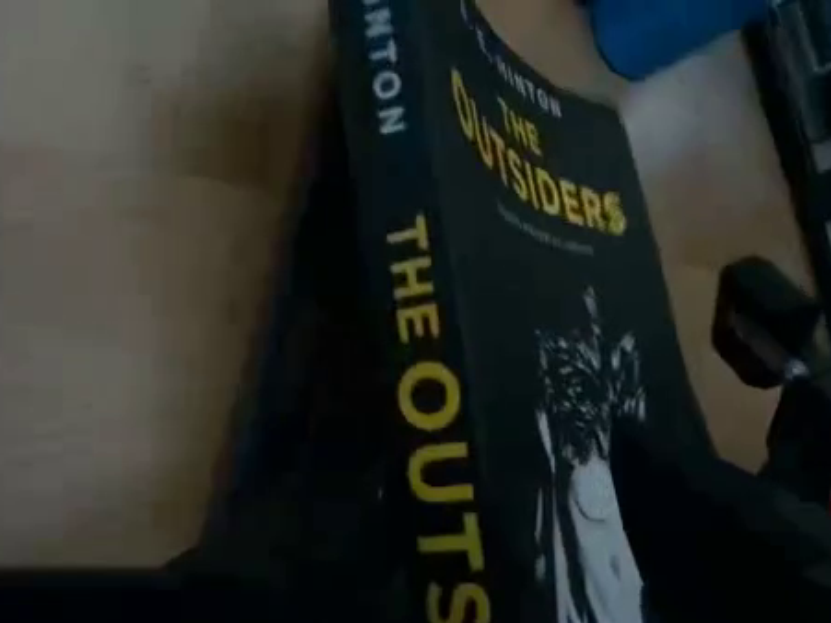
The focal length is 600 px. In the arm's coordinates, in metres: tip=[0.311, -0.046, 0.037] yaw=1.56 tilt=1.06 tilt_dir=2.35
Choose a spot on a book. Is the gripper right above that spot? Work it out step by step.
Book: pixel (452, 131)
Spot straight below the gripper: (375, 456)
Error right in the picture ~ -0.024 m (as if seen from straight overhead; perspective puts the point's pixel right of the landing spot)
Error up in the picture ~ 0.051 m
Picture right, in the arm's axes = (cos(yaw), sin(yaw)) = (cos(1.56), sin(1.56)) = (0.011, 1.000)
Picture up, in the arm's axes = (-sin(yaw), cos(yaw)) = (-1.000, 0.011)
Move = error right * picture right + error up * picture up = -0.024 * (0.011, 1.000) + 0.051 * (-1.000, 0.011) = (-0.051, -0.023) m
Target = tip + move = (0.311, -0.046) + (-0.051, -0.023) = (0.260, -0.069) m
Length of the move = sqrt((-0.051)**2 + (-0.023)**2) = 0.056 m
Lined up (within 0.02 m)? 0.056 >= 0.02, so no
